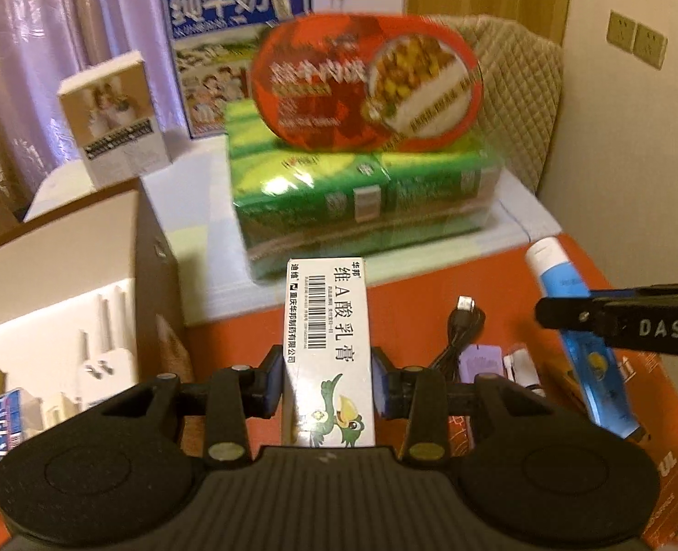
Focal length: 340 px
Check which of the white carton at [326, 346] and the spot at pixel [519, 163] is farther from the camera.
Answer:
The spot at pixel [519, 163]
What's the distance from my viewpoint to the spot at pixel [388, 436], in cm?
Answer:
Approx. 23.8 centimetres
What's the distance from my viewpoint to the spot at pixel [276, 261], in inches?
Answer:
Approx. 12.4 inches
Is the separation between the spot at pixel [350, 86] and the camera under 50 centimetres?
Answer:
Yep
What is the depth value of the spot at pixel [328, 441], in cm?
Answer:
Approx. 12.3 centimetres
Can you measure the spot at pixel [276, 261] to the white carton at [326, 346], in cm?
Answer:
Approx. 18.5 centimetres
